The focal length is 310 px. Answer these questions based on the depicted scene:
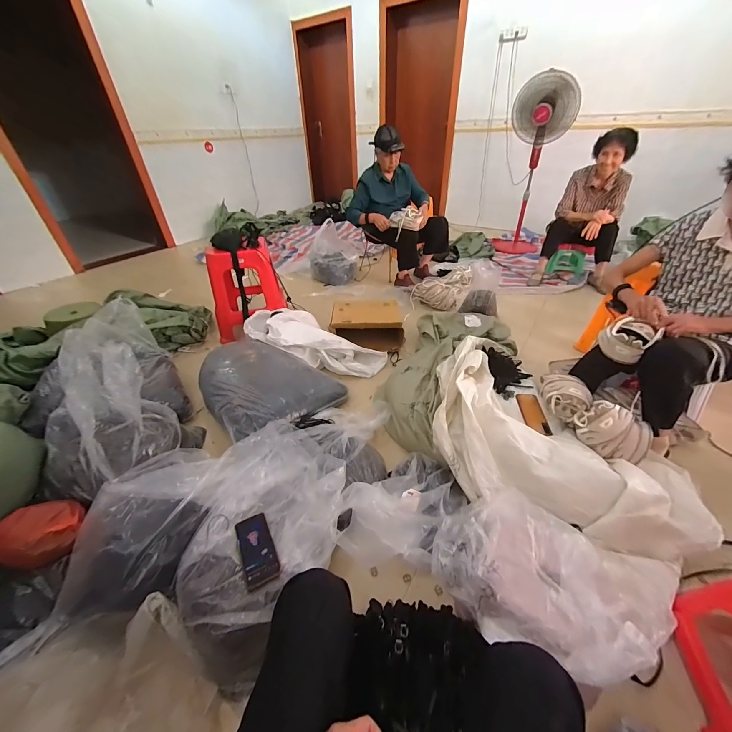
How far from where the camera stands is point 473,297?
183.6cm

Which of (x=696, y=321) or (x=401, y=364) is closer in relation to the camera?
(x=696, y=321)

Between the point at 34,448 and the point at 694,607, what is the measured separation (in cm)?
184.2

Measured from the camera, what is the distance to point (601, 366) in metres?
1.085

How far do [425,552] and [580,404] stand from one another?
68.9cm

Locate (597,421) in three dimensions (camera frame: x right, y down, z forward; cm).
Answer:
(68.6, 16.5, 92.7)

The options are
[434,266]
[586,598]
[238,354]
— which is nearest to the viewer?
[586,598]

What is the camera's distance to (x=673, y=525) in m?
0.790

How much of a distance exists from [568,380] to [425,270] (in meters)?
1.748

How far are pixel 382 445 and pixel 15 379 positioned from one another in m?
1.477

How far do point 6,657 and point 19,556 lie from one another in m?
0.203

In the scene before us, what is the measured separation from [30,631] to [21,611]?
65mm

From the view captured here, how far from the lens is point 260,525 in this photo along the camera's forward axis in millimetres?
781

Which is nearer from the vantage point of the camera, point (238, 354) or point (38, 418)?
point (38, 418)

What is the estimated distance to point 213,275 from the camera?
1676 mm

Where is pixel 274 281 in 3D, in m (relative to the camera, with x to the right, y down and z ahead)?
(-0.525, -0.487, 1.796)

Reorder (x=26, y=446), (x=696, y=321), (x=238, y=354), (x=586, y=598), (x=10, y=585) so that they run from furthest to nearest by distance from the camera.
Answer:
(x=238, y=354) → (x=26, y=446) → (x=696, y=321) → (x=10, y=585) → (x=586, y=598)

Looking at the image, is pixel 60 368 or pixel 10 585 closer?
pixel 10 585

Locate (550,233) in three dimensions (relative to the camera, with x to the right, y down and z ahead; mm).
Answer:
(1366, -982, 2324)

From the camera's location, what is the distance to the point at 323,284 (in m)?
2.553

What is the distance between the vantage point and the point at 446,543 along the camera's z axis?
0.730m

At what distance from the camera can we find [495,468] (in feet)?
2.953

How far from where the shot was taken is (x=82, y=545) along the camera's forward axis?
75.7cm
